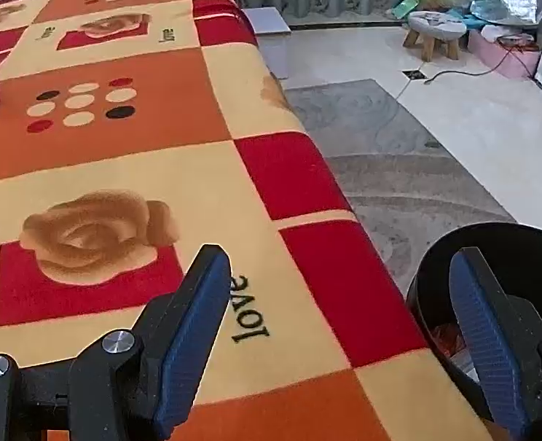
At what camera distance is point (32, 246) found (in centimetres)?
34.0

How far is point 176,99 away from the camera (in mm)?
505

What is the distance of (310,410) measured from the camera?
0.25 metres

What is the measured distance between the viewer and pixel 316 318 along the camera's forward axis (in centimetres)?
29.5

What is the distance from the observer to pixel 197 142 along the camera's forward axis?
0.44 metres

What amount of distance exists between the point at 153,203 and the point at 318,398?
0.21 m

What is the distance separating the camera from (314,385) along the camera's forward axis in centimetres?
25.9

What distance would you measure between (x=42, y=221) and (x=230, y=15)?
526 mm

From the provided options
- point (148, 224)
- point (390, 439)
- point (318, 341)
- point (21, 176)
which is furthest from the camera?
point (21, 176)

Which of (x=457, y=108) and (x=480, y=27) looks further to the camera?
(x=480, y=27)

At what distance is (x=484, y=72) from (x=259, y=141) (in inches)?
63.42

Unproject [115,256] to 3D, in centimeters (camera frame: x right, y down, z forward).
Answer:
(-12.1, 3.0, 33.5)

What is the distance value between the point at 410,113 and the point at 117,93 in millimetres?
1124

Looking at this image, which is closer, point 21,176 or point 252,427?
point 252,427

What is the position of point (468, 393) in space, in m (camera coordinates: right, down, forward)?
(0.123, 0.118, 0.258)

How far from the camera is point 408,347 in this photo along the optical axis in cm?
27.5

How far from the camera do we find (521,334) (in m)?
0.08

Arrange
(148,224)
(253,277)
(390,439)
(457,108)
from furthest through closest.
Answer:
(457,108), (148,224), (253,277), (390,439)

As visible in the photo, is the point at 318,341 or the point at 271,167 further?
the point at 271,167

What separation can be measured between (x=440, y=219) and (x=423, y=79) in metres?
0.81

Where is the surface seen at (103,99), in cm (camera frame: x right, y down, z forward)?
(-20.9, -13.9, 50.9)

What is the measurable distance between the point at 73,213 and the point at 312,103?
1.19m

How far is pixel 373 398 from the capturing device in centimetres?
25.1
